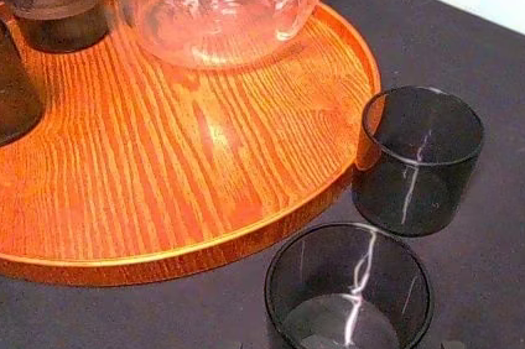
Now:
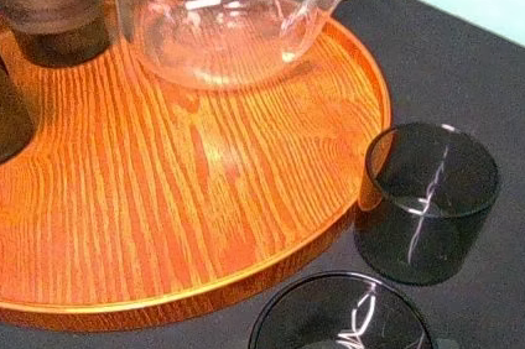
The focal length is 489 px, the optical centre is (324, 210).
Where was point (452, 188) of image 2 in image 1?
[440, 148]
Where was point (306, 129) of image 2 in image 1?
[302, 103]
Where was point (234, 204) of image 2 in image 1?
[239, 170]
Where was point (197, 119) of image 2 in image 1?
[198, 96]
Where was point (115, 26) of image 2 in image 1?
[114, 14]
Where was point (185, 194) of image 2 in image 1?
[192, 163]
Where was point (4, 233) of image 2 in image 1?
[23, 202]
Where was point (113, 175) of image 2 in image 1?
[122, 148]
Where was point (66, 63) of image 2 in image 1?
[68, 49]
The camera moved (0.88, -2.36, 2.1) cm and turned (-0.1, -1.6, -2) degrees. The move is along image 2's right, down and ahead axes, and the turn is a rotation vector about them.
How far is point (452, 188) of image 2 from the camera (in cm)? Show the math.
Match in image 1: (440, 148)
Lens distortion: small
Corrected for the turn = (440, 148) rotated by (0.1, 1.6, 2) degrees = (457, 151)
Shift in y = 151 - 188 = -37 px
Pixels from centre = 151 - 210 = -59 px
Depth = (focal length * move down - pixels from centre * move ahead) / shift = (489 * (-2.36) - (-59) * 2.1) / (-37) = (-1154.04 - (-123.9)) / (-37) = -1030.14 / (-37) = 27.8 cm
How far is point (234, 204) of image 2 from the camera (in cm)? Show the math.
Match in image 1: (239, 170)
Lens distortion: small
Corrected for the turn = (239, 170) rotated by (0.1, 1.6, 2) degrees = (254, 167)
Shift in y = 167 - 204 = -37 px
Pixels from centre = 167 - 210 = -43 px
Depth = (focal length * move down - pixels from centre * move ahead) / shift = (489 * (-2.36) - (-43) * 2.1) / (-37) = (-1154.04 - (-90.3)) / (-37) = -1063.74 / (-37) = 28.7 cm
